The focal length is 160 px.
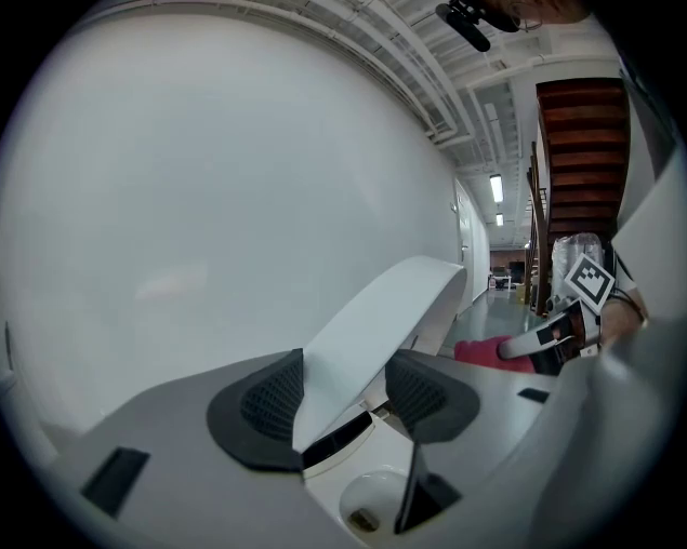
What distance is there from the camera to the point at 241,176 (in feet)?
1.39

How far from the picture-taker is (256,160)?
17.57 inches

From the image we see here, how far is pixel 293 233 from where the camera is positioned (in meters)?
0.55

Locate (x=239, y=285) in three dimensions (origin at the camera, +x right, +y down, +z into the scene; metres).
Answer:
(-0.313, 0.035, 0.444)

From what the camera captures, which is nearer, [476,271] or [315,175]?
[315,175]

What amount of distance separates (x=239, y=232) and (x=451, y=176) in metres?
2.63

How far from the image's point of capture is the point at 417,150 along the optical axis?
46.65 inches

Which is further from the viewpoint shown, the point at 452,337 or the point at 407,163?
the point at 452,337

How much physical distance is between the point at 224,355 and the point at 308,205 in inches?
23.10

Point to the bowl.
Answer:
[370,507]

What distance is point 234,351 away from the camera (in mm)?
427

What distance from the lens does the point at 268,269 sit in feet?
1.64

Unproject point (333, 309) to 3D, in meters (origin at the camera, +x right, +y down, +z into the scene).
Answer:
(-0.040, 0.145, 0.659)

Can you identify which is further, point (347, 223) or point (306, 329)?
point (347, 223)

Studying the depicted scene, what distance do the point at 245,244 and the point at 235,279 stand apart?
109 mm

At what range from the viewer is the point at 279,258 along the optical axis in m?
0.52

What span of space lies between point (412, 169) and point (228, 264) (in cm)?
137.3

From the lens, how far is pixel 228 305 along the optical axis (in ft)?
1.39
